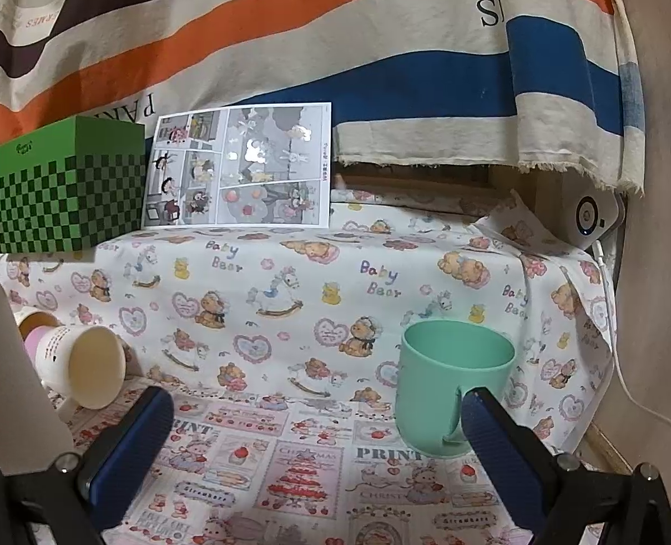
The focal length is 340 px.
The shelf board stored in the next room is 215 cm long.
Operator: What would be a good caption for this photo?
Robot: A gripper faces a mug and tipped cups among cute patterned covers.
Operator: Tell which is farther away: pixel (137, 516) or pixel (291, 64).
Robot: Pixel (291, 64)
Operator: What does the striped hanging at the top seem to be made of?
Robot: It looks like woven fabric with a frayed edge.
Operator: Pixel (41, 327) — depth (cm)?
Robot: 25.5 cm
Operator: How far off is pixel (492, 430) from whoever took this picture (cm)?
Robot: 8.3 cm
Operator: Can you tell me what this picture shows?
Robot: A robot gripper's two dark-padded fingers reach over a surface covered in printed cloth, with a mint green mug on the right, pale cups lying on their sides at the left, and a green checkered box and a picture sheet on a ledge behind.
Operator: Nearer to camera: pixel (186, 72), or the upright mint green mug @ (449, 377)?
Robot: The upright mint green mug @ (449, 377)
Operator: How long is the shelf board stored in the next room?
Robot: 215 cm
